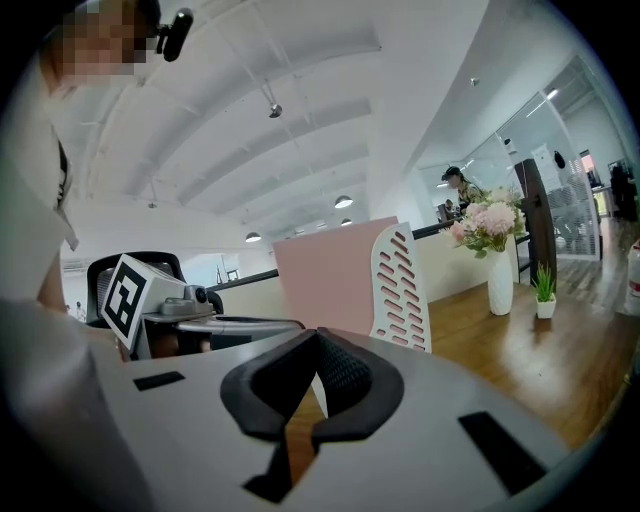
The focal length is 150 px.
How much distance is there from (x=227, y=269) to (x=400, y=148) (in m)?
6.236

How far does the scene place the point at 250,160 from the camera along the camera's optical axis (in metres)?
3.006

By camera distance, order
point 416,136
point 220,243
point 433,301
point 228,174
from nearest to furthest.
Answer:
point 433,301 < point 416,136 < point 228,174 < point 220,243

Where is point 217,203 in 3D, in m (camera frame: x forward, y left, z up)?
(4.111, 3.191, 1.596)

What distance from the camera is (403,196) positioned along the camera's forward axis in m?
2.995

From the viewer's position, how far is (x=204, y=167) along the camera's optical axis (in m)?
2.677

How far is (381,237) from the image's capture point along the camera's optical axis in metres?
0.248

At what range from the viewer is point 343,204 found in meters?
3.848

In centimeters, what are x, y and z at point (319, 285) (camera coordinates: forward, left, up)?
(23.3, -0.1, -4.9)

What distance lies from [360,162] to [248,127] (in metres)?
3.165

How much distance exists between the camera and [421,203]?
8.672 feet

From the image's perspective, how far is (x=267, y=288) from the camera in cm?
68.6

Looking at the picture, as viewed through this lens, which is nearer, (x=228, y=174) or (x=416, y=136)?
(x=416, y=136)

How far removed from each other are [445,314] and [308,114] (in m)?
3.429

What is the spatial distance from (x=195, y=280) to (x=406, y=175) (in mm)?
7573

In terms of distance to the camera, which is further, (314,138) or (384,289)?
(314,138)

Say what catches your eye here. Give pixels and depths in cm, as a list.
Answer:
- folder [325,275]: 23.5 cm

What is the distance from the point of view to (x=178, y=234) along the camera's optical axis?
3727 millimetres
